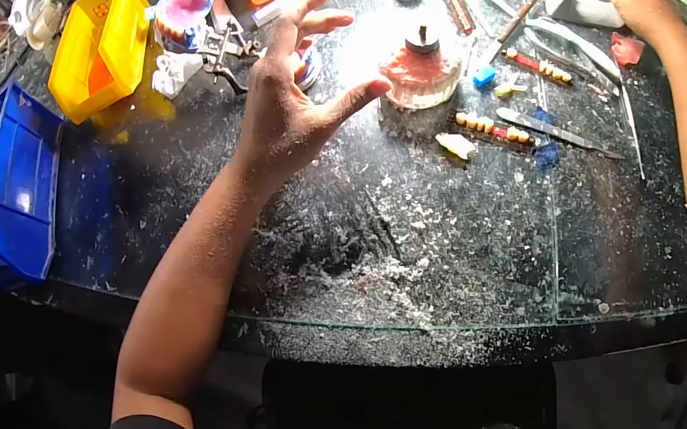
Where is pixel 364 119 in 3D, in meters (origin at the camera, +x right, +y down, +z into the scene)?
(0.017, -0.086, 0.333)

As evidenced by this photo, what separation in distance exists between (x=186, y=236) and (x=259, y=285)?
3.09 inches

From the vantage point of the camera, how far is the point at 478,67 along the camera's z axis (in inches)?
12.99

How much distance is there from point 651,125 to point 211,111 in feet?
1.55

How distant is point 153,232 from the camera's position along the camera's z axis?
1.117 feet

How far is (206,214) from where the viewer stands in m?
0.27

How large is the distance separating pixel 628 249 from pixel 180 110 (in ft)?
1.56

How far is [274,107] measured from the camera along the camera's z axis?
0.24m

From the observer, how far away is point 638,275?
0.864ft

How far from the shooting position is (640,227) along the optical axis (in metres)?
0.27

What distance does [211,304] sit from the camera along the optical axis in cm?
27.3

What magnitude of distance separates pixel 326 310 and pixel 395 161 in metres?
0.14

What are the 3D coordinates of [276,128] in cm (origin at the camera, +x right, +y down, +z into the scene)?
(-4.7, -5.7, 24.8)

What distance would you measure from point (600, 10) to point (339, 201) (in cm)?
38.4

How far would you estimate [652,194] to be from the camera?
0.910 feet

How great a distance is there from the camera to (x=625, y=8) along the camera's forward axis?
0.24 meters

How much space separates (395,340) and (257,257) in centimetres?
13.6

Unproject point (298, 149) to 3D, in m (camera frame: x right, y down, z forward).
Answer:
(-0.032, -0.044, 0.255)
